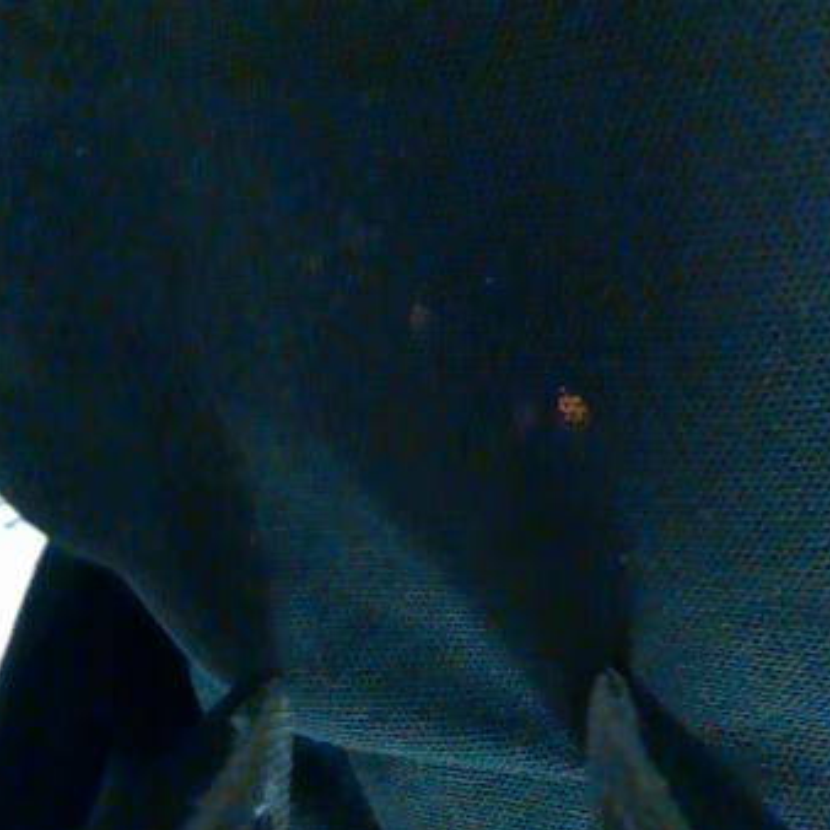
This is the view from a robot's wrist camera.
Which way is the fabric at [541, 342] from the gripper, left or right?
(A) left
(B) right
B
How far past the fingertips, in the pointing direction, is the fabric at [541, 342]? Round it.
1 cm
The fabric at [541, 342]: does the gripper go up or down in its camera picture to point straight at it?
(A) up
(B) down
A
